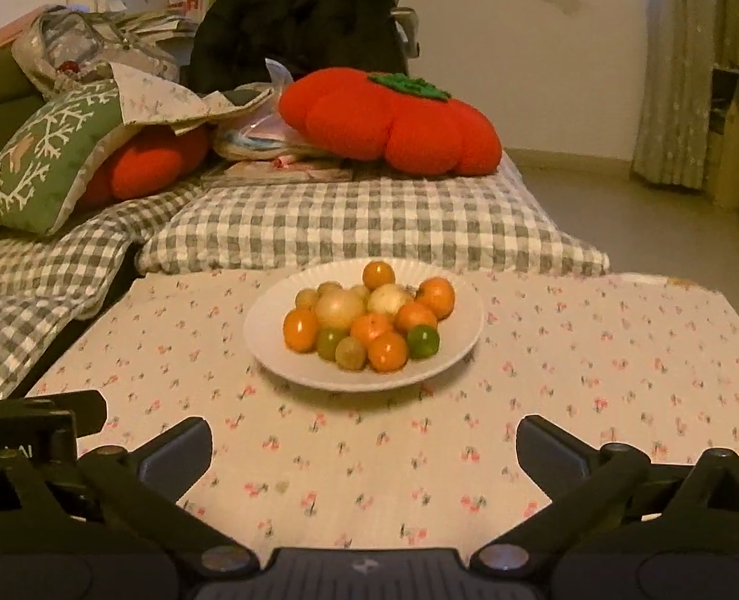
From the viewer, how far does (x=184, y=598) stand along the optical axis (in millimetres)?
46

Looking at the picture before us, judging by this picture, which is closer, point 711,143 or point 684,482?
point 684,482

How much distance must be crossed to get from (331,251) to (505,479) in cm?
35.6

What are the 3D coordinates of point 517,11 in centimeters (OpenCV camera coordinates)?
(73.1, -142.7, 193.1)

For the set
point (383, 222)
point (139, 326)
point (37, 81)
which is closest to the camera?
point (139, 326)

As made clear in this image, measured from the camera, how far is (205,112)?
2.276 feet

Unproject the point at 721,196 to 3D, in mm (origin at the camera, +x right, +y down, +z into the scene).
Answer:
(1726, -520, 1800)

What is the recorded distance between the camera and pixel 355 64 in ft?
3.552

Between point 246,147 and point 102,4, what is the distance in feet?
3.688

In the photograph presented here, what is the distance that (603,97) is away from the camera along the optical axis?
204.1 centimetres

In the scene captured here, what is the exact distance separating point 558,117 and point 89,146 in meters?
2.206

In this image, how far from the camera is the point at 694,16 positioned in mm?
1517

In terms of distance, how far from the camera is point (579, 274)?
55.4 cm

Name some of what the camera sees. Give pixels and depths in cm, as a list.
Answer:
- white plate (266, 351): 37.9 cm

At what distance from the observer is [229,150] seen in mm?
779

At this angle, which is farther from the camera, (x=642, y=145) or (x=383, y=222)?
(x=642, y=145)

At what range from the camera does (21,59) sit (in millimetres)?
768

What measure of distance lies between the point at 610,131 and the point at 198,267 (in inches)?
90.08
